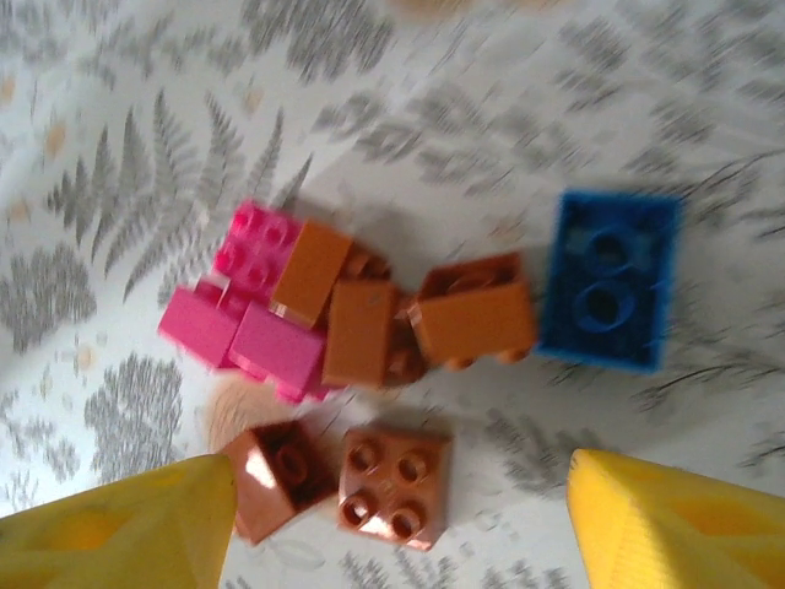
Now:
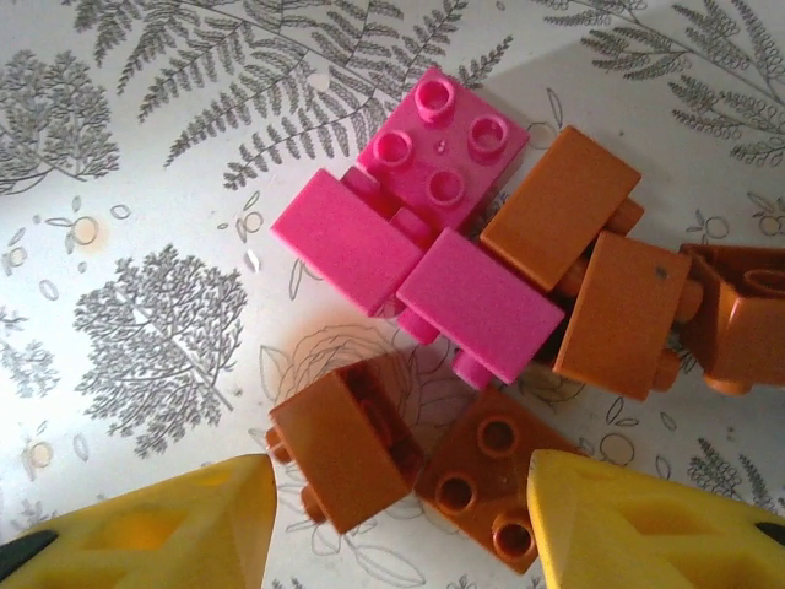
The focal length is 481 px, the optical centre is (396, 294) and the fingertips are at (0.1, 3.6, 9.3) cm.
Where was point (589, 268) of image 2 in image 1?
[331, 309]
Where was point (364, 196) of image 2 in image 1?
[206, 296]
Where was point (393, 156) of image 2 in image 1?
[224, 266]
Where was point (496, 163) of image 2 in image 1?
[284, 252]
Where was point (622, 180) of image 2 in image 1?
[340, 248]
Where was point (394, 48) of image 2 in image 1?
[241, 189]
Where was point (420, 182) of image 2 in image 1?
[245, 275]
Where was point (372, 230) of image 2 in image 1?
[210, 316]
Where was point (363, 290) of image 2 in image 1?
[212, 354]
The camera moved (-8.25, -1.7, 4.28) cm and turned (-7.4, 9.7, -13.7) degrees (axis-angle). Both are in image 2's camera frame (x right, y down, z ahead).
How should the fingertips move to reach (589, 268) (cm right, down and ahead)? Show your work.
In image 1: (331, 309)
Lens distortion: small
Corrected for the turn = (331, 309) rotated by (7.4, -9.7, 13.7) degrees = (251, 220)
Shift in x = 251 - 589 = -338 px
Pixels from centre = 251 - 396 = -145 px
Depth = (focal length * move right - pixels from centre * move ahead) / shift = (481 * (-8.25) - (-145) * 4.28) / (-338) = (-3968.25 - (-620.6)) / (-338) = -3347.65 / (-338) = 9.9 cm
Right of the camera = (x - centre x) * depth / focal length = (589 - 396) * 9.9 / 481 = 4.0 cm
Down from the camera = (y - centre y) * depth / focal length = (268 - 294) * 9.9 / 481 = -0.5 cm
Offset = (right, down, depth) - fingertips = (4.0, -0.5, 9.9) - (0.1, 3.6, 9.3) = (3.9, -4.1, 0.6) cm
Between the fingers? no
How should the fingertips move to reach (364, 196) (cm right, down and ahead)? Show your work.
In image 1: (206, 296)
Lens distortion: small
Corrected for the turn = (206, 296) rotated by (7.4, -9.7, 13.7) degrees = (114, 171)
Shift in x = 114 - 364 = -250 px
Pixels from centre = 114 - 396 = -282 px
Depth = (focal length * move right - pixels from centre * move ahead) / shift = (481 * (-8.25) - (-282) * 4.28) / (-250) = (-3968.25 - (-1206.96)) / (-250) = -2761.29 / (-250) = 11.0 cm
Right of the camera = (x - centre x) * depth / focal length = (364 - 396) * 11.0 / 481 = -0.7 cm
Down from the camera = (y - centre y) * depth / focal length = (196 - 294) * 11.0 / 481 = -2.2 cm
Offset = (right, down, depth) - fingertips = (-0.7, -2.2, 11.0) - (0.1, 3.6, 9.3) = (-0.8, -5.8, 1.7) cm
Between the fingers? no
